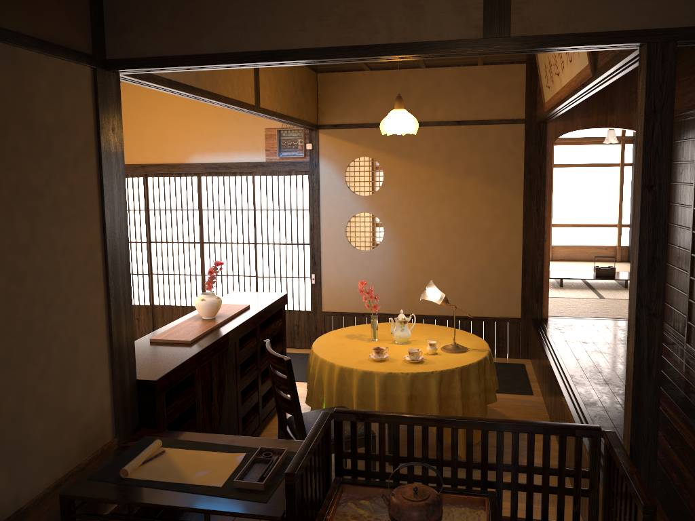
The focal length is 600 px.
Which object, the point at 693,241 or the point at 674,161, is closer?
the point at 693,241

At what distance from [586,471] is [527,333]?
3.95m

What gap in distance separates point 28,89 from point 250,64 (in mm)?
869

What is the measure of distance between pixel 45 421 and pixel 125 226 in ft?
3.08

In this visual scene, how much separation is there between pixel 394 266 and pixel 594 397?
2802 mm

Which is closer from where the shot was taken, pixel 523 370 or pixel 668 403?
pixel 668 403

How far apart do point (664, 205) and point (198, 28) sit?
2.04 metres

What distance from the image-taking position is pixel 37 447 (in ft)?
7.59

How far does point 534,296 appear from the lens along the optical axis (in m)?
6.24

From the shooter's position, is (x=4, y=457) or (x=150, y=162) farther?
(x=150, y=162)

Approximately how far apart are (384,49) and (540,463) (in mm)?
3028

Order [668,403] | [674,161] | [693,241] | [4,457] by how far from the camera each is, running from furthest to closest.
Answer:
[674,161], [693,241], [668,403], [4,457]

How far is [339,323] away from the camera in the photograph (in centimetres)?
669

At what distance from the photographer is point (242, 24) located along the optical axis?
8.39 feet

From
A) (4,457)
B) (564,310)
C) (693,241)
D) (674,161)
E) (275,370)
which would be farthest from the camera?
(564,310)

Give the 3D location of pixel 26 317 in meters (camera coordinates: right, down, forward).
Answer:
(-1.20, 0.28, 2.25)

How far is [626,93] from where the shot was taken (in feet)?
19.2

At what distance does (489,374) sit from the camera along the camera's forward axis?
4.19 metres

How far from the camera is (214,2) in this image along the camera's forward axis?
8.44ft

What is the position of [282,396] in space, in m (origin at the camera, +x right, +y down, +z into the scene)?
(-0.38, 0.89, 3.48)

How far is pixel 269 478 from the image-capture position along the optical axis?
234cm

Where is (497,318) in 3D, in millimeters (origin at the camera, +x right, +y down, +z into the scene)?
(1583, 794, 6335)

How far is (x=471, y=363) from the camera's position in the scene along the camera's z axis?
4.03 m
